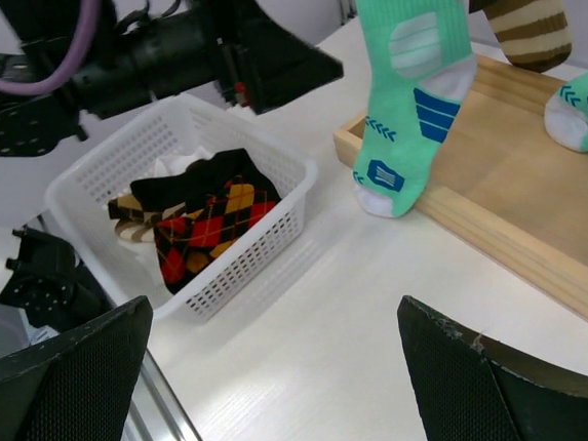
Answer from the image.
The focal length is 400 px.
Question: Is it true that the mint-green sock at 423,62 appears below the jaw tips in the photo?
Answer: No.

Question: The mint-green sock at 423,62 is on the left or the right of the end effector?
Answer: My answer: right.

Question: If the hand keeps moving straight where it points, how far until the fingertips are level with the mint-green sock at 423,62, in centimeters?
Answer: Roughly 27.7 centimeters.

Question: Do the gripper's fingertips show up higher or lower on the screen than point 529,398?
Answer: The gripper's fingertips are higher in the picture.

